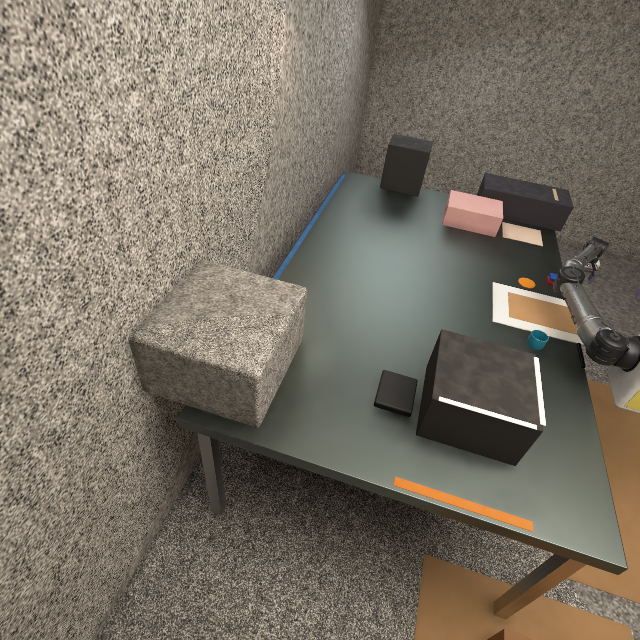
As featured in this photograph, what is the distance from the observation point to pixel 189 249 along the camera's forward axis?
1456mm

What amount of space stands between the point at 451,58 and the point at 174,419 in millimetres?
3399

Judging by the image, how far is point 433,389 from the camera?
1286 millimetres

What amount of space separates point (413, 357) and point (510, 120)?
2.873 metres

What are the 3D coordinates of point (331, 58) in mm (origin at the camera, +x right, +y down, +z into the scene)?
(65, -1488, 2437)

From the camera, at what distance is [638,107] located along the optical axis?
323.9 centimetres

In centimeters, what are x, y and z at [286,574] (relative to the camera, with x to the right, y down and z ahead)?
(-13.8, 105.2, 177.0)

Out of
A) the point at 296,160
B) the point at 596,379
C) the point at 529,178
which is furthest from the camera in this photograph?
the point at 529,178

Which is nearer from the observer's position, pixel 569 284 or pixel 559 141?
pixel 569 284

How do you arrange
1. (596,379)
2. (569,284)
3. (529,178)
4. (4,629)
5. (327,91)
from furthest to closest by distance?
(529,178)
(596,379)
(327,91)
(569,284)
(4,629)

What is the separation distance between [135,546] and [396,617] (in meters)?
1.065

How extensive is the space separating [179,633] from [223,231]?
1.521 m

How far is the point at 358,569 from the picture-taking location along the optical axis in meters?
1.810

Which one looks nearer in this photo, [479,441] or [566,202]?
[479,441]

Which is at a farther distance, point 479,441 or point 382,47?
point 382,47

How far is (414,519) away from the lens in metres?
1.988

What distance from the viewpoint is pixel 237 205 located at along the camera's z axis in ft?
5.702

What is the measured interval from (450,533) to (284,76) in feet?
7.095

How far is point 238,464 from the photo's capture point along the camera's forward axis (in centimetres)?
210.6

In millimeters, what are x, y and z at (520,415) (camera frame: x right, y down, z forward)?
(582, 277, 1244)

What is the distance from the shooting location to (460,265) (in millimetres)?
2159

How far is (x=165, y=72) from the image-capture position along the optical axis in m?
1.093

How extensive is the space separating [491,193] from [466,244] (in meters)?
0.433
